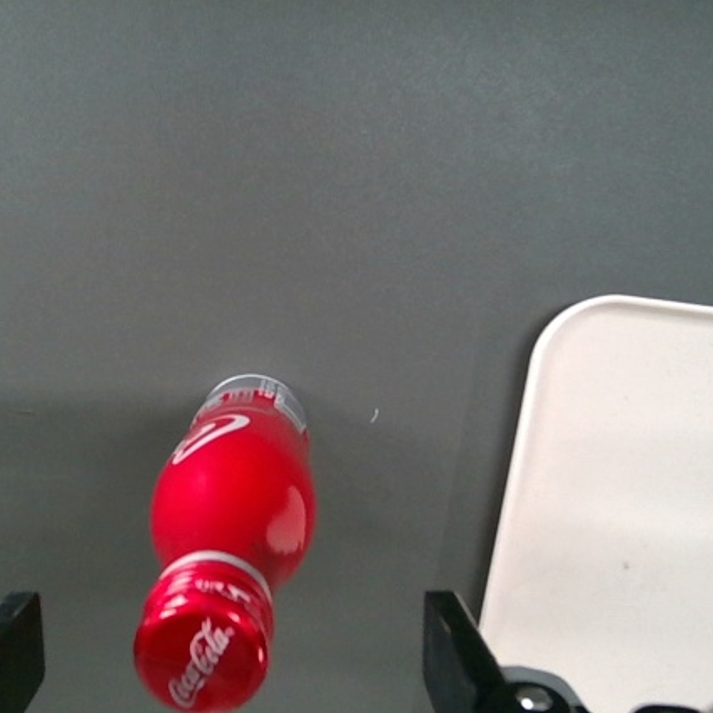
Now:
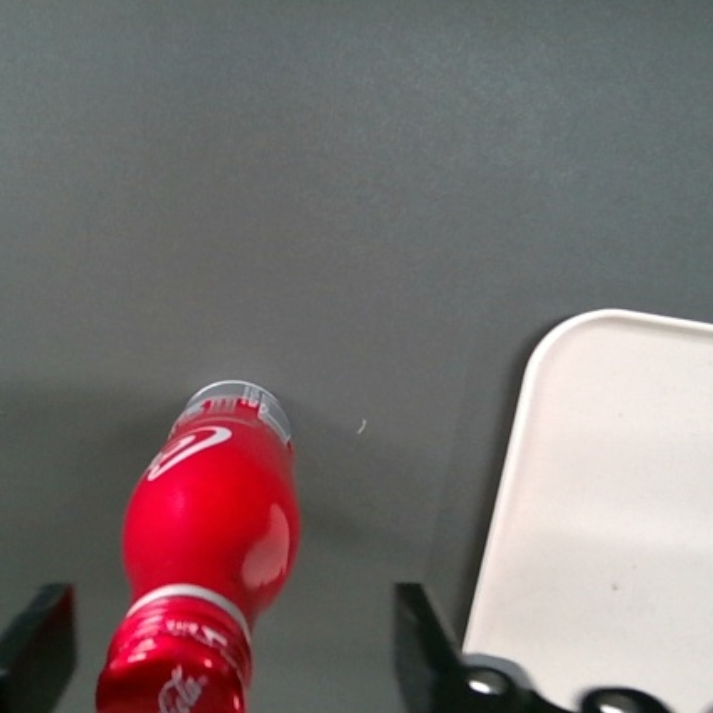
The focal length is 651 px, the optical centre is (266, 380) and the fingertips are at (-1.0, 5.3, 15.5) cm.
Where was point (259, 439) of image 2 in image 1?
[276, 426]
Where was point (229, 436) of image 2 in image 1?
[247, 422]
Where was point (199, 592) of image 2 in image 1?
[224, 557]
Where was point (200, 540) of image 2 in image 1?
[224, 513]
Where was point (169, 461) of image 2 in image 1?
[191, 446]
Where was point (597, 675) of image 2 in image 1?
[613, 656]
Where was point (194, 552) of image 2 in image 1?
[218, 523]
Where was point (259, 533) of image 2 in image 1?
[278, 509]
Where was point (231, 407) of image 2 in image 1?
[248, 398]
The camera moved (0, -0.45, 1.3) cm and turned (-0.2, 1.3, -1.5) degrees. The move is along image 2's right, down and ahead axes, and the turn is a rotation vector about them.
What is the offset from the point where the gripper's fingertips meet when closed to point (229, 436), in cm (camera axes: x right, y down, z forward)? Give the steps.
Same point in image 1: (247, 422)
Lens distortion: small
Without the rotation = (247, 422) rotated by (0.2, -1.3, 1.5) degrees = (231, 419)
Disparity in y = 419 − 436 = -17 px
Pixels from centre = 419 − 380 = 39 px
Depth = (focal length × move down − pixels from centre × move ahead) ÷ disparity = (651 × (-0.45) − 39 × 1.3) ÷ (-17) = (-292.95 − 50.7) ÷ (-17) = -343.65 ÷ (-17) = 20.2 cm
Right of the camera = (x − centre x) × depth ÷ focal length = (229 − 266) × 20.2 ÷ 651 = -1.1 cm
Down from the camera = (y − centre y) × depth ÷ focal length = (436 − 380) × 20.2 ÷ 651 = 1.7 cm
Offset = (right, down, depth) − fingertips = (-1.1, 1.7, 20.2) − (-1.0, 5.3, 15.5) = (-0.1, -3.6, 4.7) cm
Between the fingers? no
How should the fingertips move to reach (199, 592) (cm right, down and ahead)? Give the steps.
Same point in image 1: (224, 557)
Lens distortion: small
Without the rotation = (224, 557) rotated by (0.2, -1.3, 1.5) degrees = (205, 554)
Disparity in y = 554 − 592 = -38 px
Pixels from centre = 554 − 380 = 174 px
Depth = (focal length × move down − pixels from centre × move ahead) ÷ disparity = (651 × (-0.45) − 174 × 1.3) ÷ (-38) = (-292.95 − 226.2) ÷ (-38) = -519.15 ÷ (-38) = 13.7 cm
Right of the camera = (x − centre x) × depth ÷ focal length = (199 − 266) × 13.7 ÷ 651 = -1.4 cm
Down from the camera = (y − centre y) × depth ÷ focal length = (592 − 380) × 13.7 ÷ 651 = 4.5 cm
Offset = (right, down, depth) − fingertips = (-1.4, 4.5, 13.7) − (-1.0, 5.3, 15.5) = (-0.4, -0.8, -1.8) cm
Between the fingers? maybe
